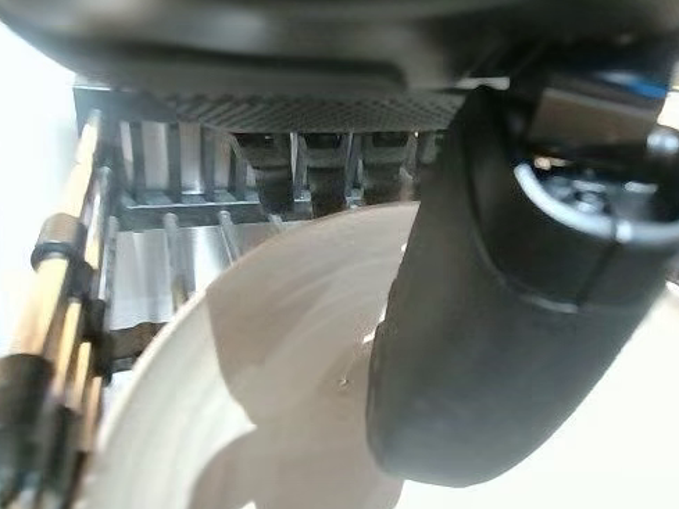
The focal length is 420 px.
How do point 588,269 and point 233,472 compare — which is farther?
point 233,472

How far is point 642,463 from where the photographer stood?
138mm

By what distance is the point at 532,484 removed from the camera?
0.448 ft

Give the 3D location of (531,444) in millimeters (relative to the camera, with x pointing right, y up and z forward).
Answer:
(36, -36, 78)

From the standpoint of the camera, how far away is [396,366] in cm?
7.9

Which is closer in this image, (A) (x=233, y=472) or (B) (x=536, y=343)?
(B) (x=536, y=343)

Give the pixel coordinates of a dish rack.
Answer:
(63, 308)

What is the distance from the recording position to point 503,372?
6.5 centimetres

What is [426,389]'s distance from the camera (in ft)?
0.243

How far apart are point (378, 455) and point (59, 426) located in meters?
0.070

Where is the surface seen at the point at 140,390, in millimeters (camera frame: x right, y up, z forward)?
(-46, -32, 104)

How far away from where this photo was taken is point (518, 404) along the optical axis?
0.226ft

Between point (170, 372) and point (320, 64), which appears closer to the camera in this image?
point (320, 64)

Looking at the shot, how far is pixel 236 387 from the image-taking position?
0.121m

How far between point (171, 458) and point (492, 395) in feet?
0.261

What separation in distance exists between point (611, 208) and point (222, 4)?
0.175 feet

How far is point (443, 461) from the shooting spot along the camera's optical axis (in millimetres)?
85

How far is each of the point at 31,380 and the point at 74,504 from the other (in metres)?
0.027
